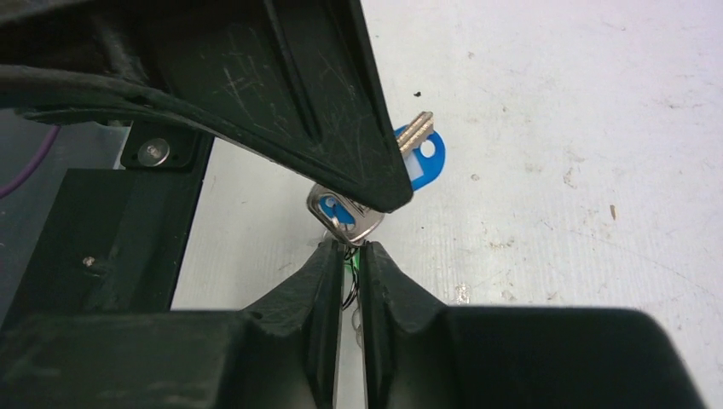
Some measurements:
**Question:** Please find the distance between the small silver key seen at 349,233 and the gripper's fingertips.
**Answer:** 2.5 centimetres

